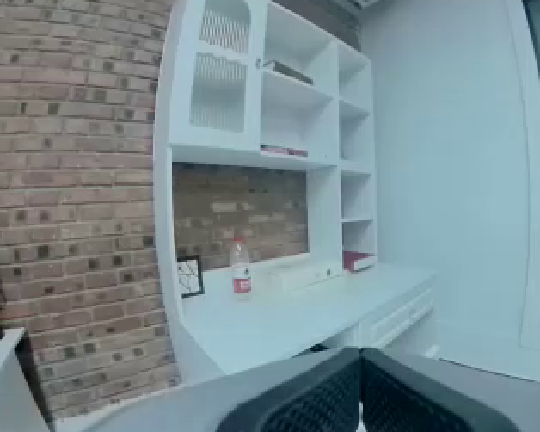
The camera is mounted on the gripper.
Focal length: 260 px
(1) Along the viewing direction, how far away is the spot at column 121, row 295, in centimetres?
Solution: 96.7
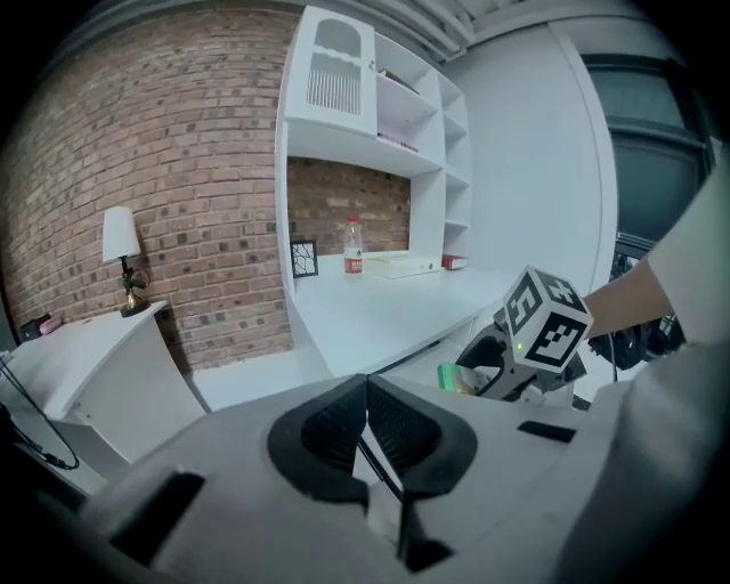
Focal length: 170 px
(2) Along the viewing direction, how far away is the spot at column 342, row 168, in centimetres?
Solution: 73.8
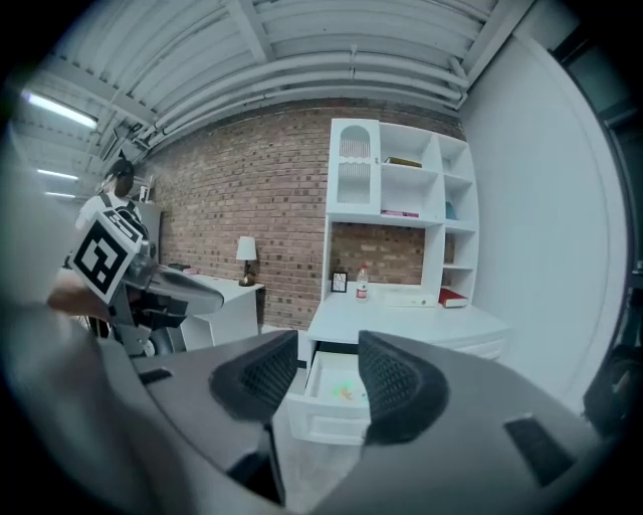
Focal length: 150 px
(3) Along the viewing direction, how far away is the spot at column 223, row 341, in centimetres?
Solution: 74.0
